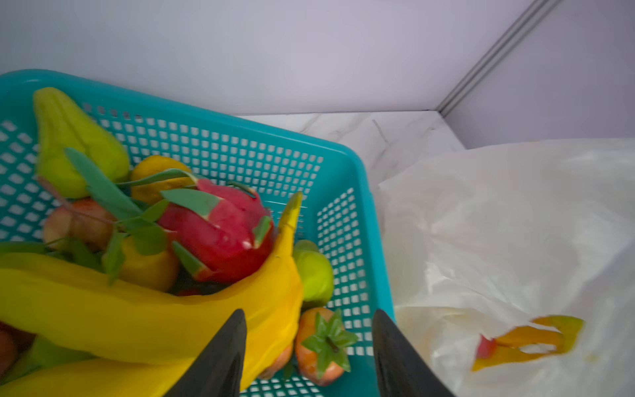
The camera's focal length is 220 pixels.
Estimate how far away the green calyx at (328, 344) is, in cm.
19.0
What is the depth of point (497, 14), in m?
0.47
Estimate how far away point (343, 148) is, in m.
0.28
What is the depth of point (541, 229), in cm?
19.2
